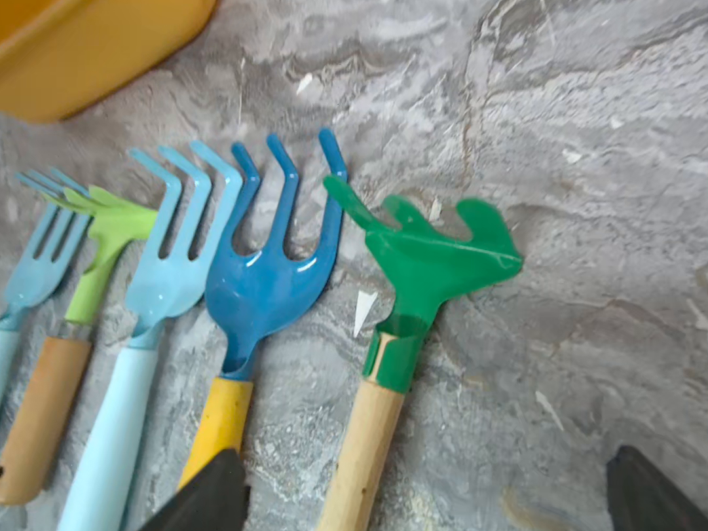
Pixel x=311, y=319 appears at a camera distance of 22 centimetres.
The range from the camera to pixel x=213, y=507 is 9 centimetres.
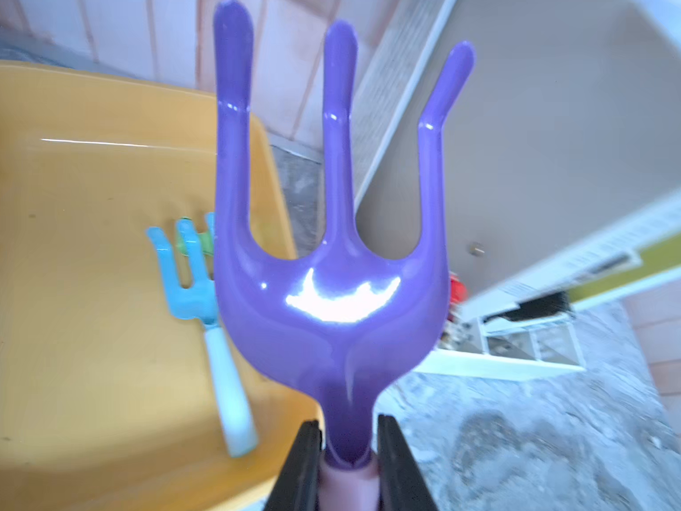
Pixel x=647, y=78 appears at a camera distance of 11 centimetres.
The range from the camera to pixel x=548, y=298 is 30 centimetres.
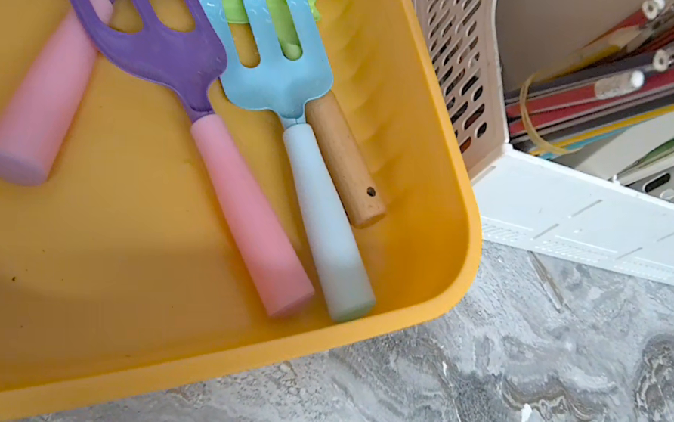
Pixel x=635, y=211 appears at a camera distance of 29 centimetres.
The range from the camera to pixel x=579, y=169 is 27 centimetres.
